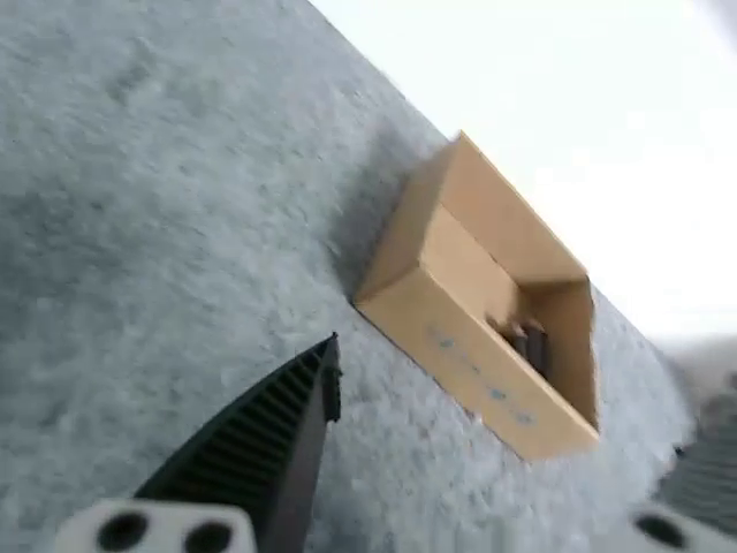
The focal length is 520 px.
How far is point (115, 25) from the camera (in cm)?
25.6
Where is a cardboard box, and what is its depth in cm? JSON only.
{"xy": [466, 264], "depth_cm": 37.7}
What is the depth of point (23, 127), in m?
0.199
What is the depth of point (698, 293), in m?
0.521
